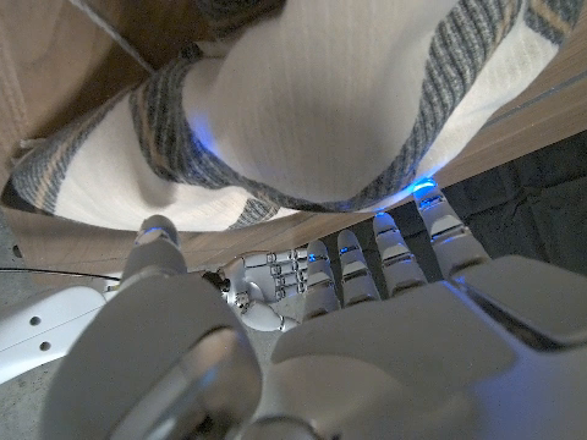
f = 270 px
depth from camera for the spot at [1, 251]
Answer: 65.1 cm
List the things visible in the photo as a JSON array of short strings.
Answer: ["striped cloth", "robot hand in the foreground", "second robot hand", "wooden surface", "black cloth-like material", "thin black cable", "white robot part with two dark holes"]
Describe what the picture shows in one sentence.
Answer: A grey robotic hand with glowing blue lights on its fingers reaches toward a bunched cream cloth with dark grey and tan stripes, with another robotic hand visible beyond it.
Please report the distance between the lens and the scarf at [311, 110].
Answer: 10.3 cm
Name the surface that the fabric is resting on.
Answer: The fabric is on a brown wooden surface.
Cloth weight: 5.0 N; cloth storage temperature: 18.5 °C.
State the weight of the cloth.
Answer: 5.0 N
